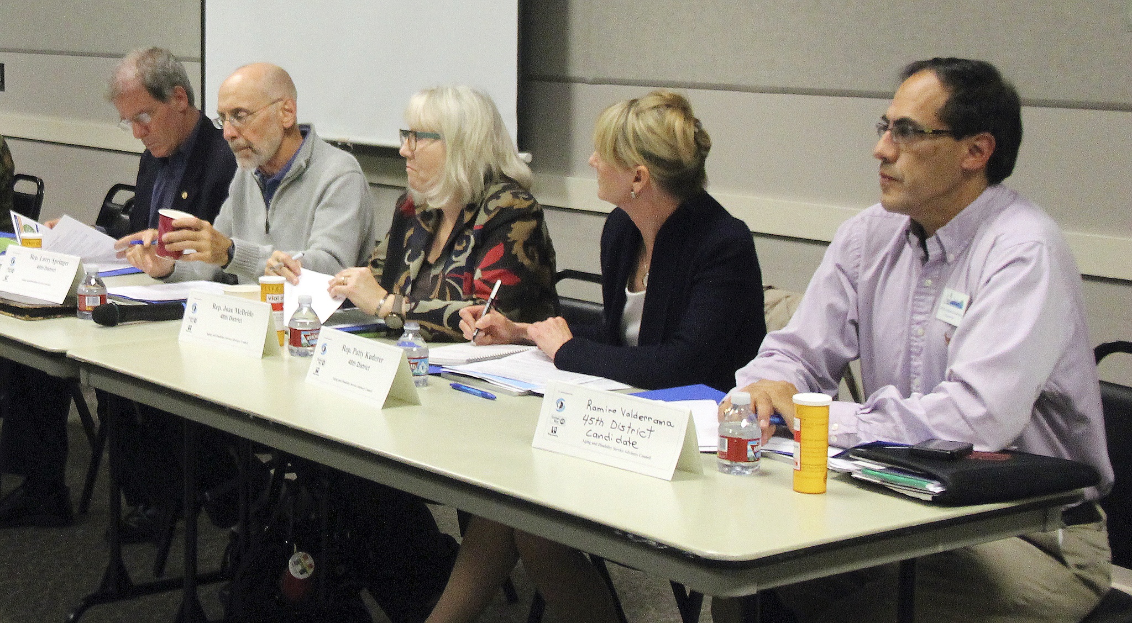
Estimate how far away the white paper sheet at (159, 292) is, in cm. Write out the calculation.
Edges: (110, 294), (226, 285)
True size: about 30.0 cm
Apparent size = sqrt((226 - 110)^2 + (294 - 285)^2) = 116 px
Focal length: about 1130 px
Distance from the camera = focal length * true size / apparent size = 1130 * 30.0 / 116 = 292.2 cm
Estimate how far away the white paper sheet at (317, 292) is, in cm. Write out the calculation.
Edges: (284, 298), (344, 298)
True size: about 13.7 cm
Apparent size = 344 - 284 = 60 px
Distance from the camera = focal length * true size / apparent size = 1130 * 13.7 / 60 = 258.0 cm
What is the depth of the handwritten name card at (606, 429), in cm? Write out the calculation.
Edges: (540, 410), (698, 449)
True size: about 23.3 cm
Apparent size = sqrt((698 - 540)^2 + (449 - 410)^2) = 163 px
Distance from the camera = focal length * true size / apparent size = 1130 * 23.3 / 163 = 161.5 cm
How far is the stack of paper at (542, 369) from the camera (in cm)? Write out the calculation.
Edges: (444, 366), (629, 387)
True size: about 36.1 cm
Apparent size = sqrt((629 - 444)^2 + (387 - 366)^2) = 186 px
Distance from the camera = focal length * true size / apparent size = 1130 * 36.1 / 186 = 219.3 cm
